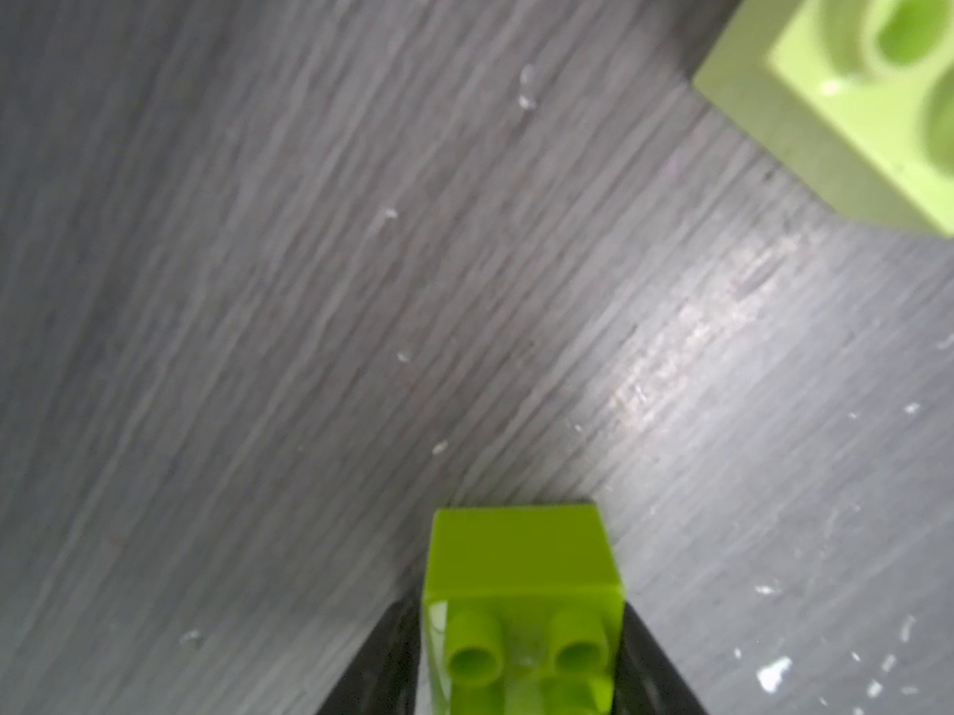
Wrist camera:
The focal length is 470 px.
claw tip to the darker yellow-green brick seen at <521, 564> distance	2.9 centimetres
